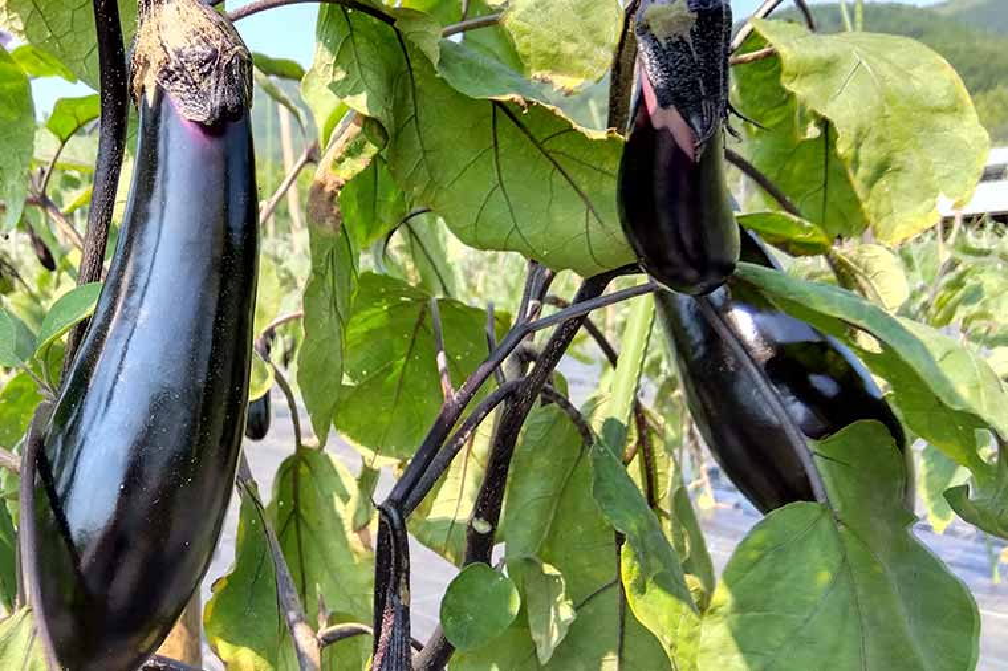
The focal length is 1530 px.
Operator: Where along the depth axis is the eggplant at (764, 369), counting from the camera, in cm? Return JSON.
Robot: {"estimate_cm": 63.6}
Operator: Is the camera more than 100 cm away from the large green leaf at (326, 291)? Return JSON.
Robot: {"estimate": false}
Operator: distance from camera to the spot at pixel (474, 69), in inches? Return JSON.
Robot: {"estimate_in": 22.6}
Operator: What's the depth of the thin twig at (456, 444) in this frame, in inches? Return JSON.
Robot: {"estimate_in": 22.6}
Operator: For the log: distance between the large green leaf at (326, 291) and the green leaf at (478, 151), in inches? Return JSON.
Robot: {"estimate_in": 3.4}
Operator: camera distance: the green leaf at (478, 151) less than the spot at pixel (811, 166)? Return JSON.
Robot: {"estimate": true}
